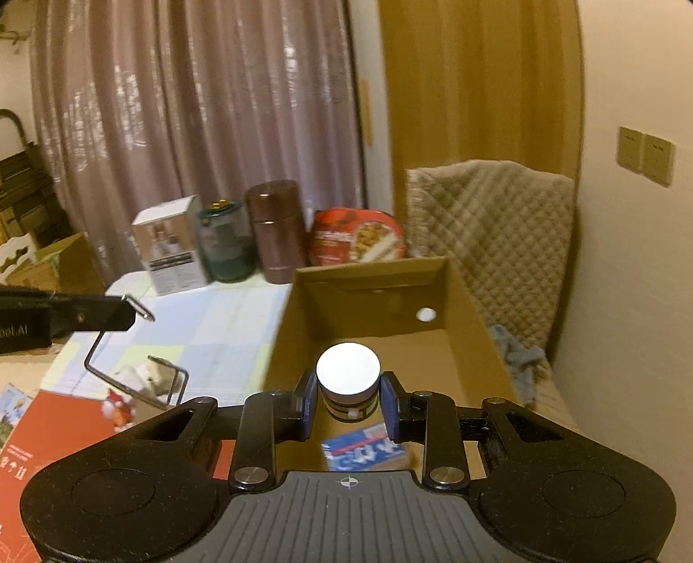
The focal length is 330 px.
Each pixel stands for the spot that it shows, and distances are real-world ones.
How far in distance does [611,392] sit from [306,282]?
0.77 metres

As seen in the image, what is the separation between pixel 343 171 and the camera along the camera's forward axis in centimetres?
152.0

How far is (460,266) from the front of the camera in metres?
0.71

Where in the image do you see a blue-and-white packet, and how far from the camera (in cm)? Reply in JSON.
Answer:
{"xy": [365, 450], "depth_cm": 31.3}

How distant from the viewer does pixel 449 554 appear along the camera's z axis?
0.117ft

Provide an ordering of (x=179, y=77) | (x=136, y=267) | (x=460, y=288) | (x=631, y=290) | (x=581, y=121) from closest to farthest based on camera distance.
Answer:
1. (x=460, y=288)
2. (x=631, y=290)
3. (x=581, y=121)
4. (x=179, y=77)
5. (x=136, y=267)

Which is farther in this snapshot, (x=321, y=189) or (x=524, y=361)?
(x=321, y=189)

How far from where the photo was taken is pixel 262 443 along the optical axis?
0.07 metres

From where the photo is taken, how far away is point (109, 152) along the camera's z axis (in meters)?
1.35

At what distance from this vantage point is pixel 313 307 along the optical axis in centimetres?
48.4

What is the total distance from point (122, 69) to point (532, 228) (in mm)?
1862

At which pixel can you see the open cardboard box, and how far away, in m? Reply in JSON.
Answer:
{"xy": [466, 303], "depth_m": 0.372}

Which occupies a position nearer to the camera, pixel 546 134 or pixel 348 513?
pixel 348 513

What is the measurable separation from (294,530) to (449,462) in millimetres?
35

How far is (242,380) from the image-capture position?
461 millimetres

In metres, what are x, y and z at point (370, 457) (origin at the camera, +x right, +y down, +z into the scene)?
(0.024, 0.178, 0.306)

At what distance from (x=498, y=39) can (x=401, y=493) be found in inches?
31.90

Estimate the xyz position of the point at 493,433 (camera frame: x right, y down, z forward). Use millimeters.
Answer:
(38, 38, 73)

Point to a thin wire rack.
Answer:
(117, 383)

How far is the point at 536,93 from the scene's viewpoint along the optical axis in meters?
0.59

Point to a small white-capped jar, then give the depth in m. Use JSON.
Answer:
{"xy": [348, 377], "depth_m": 0.136}
